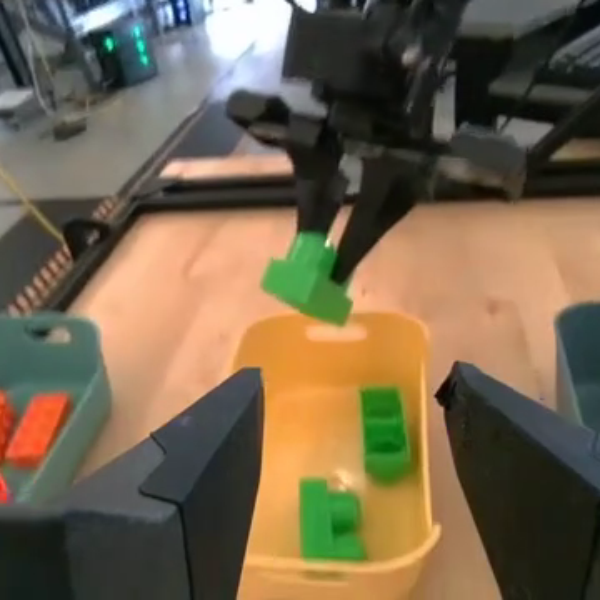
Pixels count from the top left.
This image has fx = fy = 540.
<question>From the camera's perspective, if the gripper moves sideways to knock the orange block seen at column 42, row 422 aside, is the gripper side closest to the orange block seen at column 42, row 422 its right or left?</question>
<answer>left</answer>
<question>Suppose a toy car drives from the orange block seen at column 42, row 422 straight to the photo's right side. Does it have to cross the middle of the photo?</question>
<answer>yes</answer>
